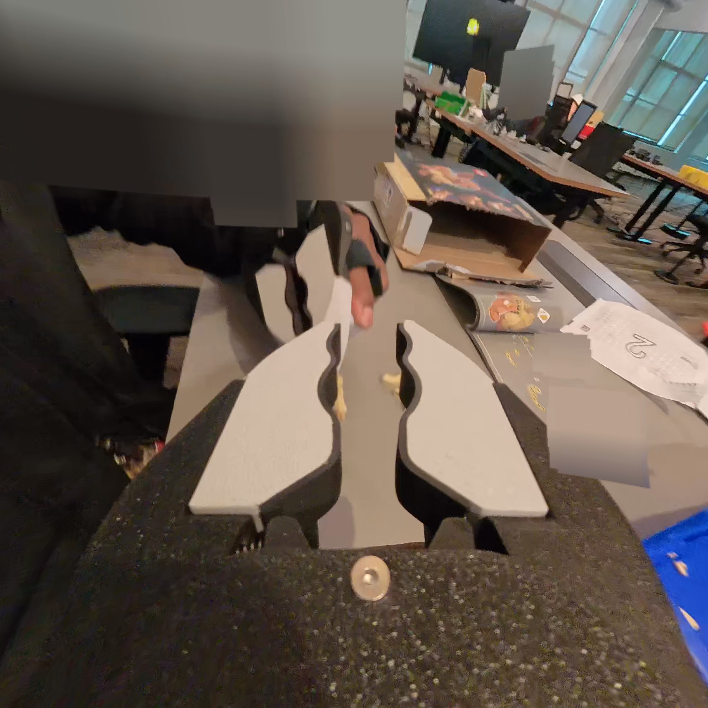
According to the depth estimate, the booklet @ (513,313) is three hundred ninety-two millimetres from the camera.
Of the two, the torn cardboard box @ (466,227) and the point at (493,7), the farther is the point at (493,7).
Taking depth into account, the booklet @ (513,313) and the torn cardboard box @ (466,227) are three hundred twenty-nine millimetres apart.
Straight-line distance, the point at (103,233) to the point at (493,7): five thousand four hundred eighty-two millimetres.
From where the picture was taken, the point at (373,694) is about forty millimetres away.
